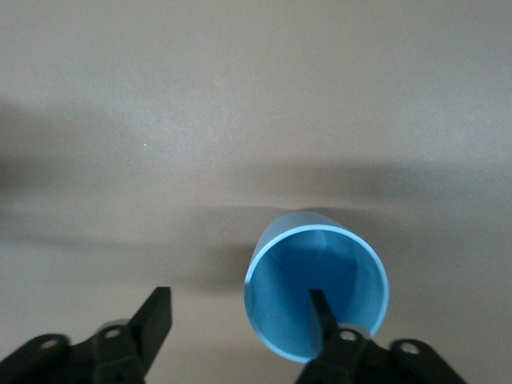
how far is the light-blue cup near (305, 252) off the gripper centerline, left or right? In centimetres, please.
Just about 5.1 cm to the right.

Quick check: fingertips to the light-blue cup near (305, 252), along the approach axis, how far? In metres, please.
The light-blue cup near (305, 252): 0.105 m.

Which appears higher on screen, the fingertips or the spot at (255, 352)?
The fingertips are higher in the shot.

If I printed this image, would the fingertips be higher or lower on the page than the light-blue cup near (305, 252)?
In the image, the fingertips appear lower than the light-blue cup near (305, 252).

